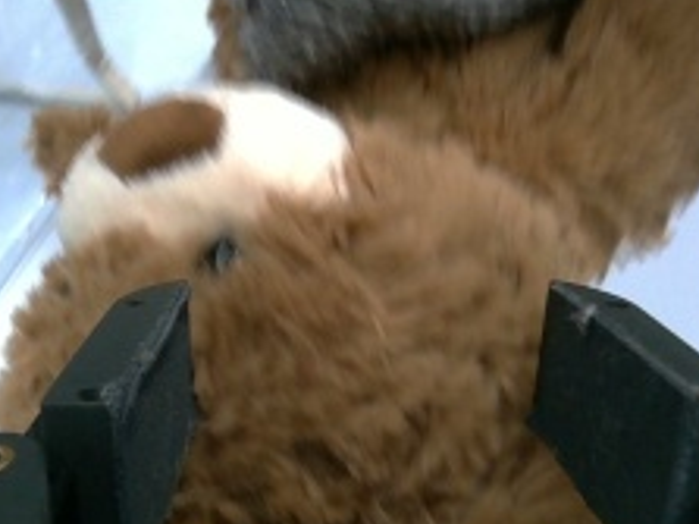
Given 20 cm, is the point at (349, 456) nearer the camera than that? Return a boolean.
true
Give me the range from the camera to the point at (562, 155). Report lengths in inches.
roughly 6 in
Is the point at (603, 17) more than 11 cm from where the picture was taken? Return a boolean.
true
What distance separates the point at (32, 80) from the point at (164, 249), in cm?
roughly 29 cm
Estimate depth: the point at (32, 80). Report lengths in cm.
roughly 34 cm
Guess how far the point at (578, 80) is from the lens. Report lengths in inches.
roughly 6 in
